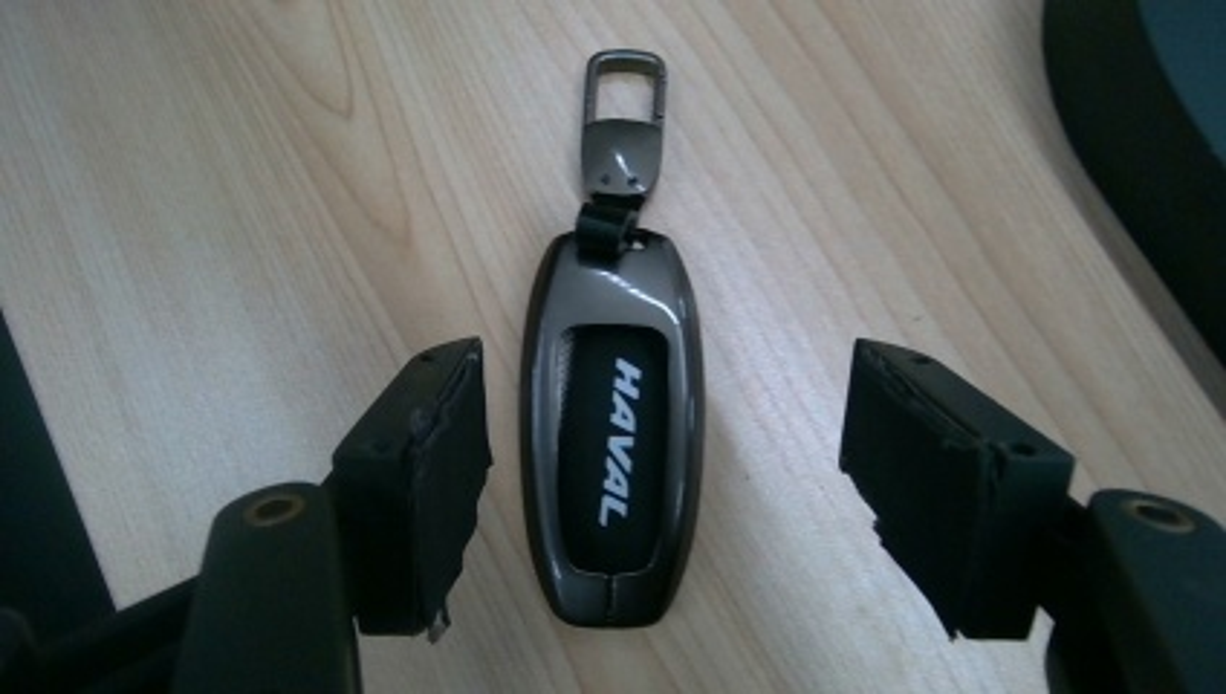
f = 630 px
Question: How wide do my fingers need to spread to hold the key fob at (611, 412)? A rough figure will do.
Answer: 0.04 m.

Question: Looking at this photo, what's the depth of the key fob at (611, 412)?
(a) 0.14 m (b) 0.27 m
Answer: a

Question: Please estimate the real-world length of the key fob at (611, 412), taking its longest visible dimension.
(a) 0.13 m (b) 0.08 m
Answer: b

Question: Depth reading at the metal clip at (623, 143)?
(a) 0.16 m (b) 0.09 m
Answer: a

